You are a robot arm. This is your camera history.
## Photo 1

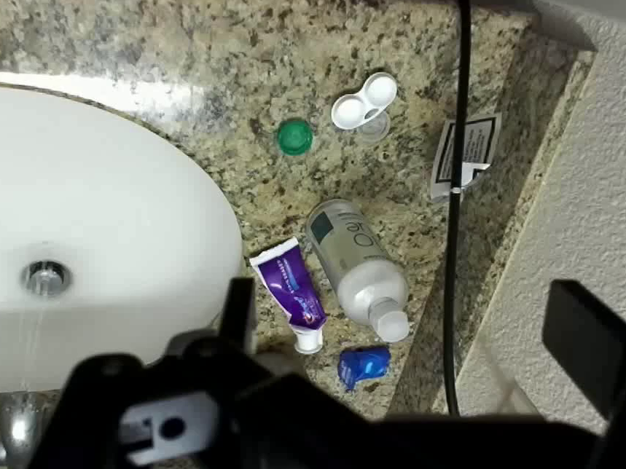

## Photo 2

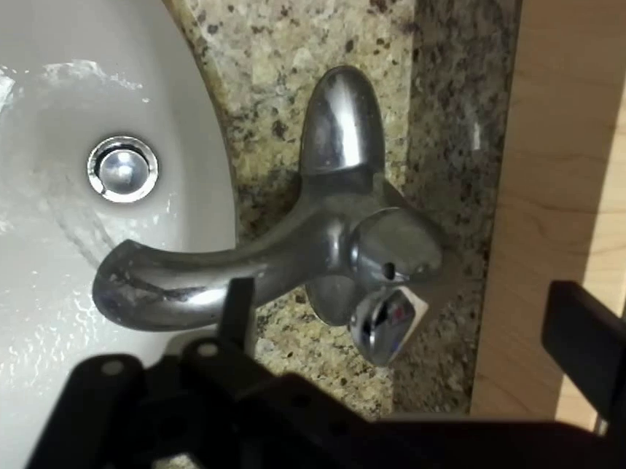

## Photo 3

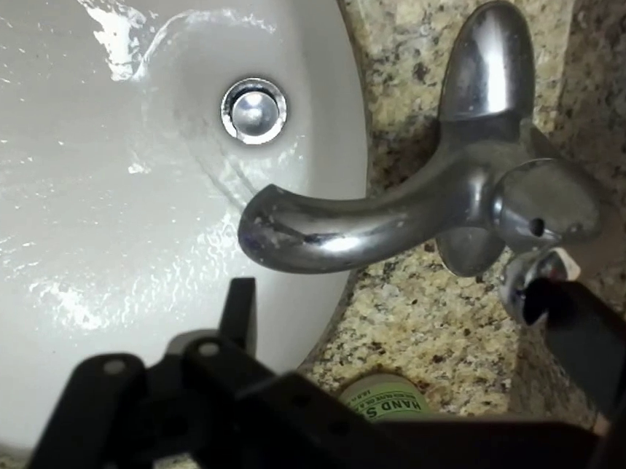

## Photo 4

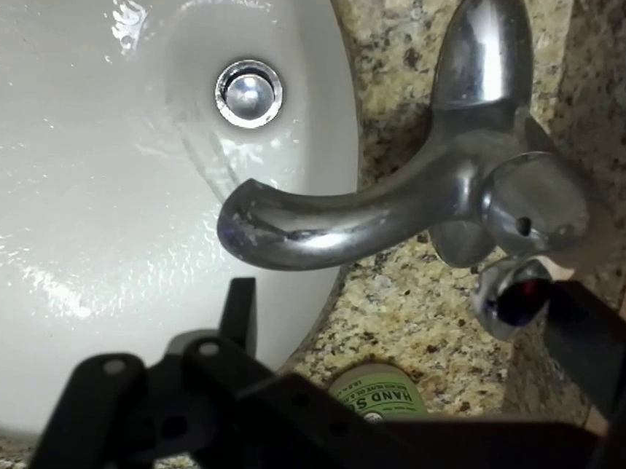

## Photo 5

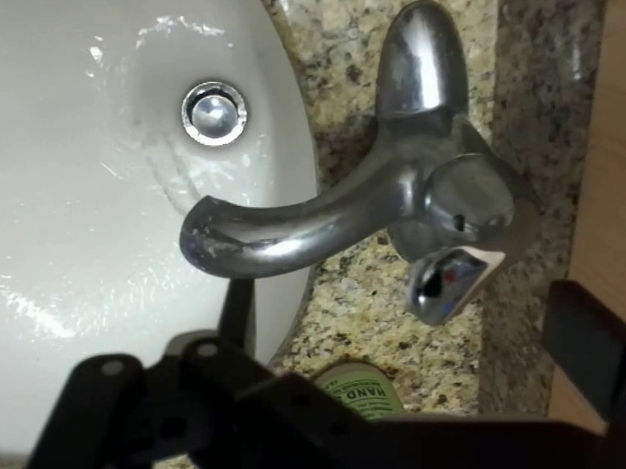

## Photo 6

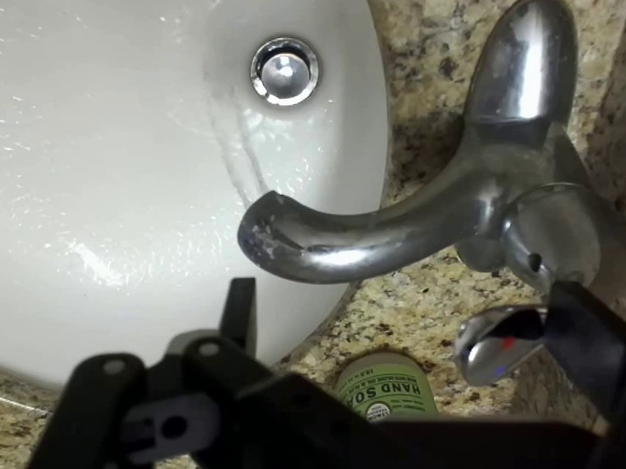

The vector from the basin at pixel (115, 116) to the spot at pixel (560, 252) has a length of 328 millimeters.
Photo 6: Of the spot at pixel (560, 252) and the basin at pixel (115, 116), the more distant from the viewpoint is the basin at pixel (115, 116).
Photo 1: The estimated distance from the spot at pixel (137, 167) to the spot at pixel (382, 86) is 233 millimeters.
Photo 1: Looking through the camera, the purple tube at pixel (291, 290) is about 569 millimeters away.
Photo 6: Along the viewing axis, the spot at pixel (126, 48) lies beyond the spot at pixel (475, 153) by 122 millimeters.
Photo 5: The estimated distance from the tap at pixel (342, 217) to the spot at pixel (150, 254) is 260 millimeters.
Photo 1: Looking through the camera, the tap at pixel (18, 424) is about 489 millimeters away.
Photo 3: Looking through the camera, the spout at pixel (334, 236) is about 229 millimeters away.
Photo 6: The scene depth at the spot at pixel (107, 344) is 445 millimeters.
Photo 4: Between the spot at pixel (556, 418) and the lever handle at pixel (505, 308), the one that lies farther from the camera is the spot at pixel (556, 418).
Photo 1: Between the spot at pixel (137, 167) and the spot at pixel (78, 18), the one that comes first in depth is the spot at pixel (78, 18).
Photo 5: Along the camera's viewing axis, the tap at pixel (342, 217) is 246 millimeters out.
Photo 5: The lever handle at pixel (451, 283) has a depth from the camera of 173 millimeters.
